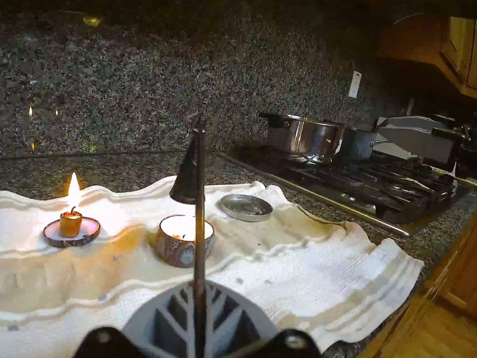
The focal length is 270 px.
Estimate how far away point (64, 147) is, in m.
0.593
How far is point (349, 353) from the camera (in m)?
0.209
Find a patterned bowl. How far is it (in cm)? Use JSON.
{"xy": [180, 257], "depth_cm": 26.7}
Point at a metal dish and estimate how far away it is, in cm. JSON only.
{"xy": [242, 207], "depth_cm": 43.1}
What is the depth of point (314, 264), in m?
0.311
